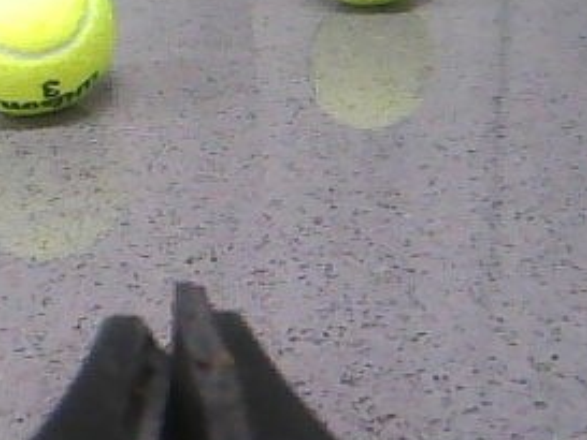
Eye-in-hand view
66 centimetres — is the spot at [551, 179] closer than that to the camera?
Yes
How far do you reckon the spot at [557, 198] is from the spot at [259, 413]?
~26.3 centimetres
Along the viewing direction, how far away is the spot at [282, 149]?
~38.2 centimetres
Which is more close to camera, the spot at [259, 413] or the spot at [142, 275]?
The spot at [259, 413]
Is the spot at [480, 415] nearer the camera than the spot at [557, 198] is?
Yes
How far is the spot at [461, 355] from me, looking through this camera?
~27.1 centimetres
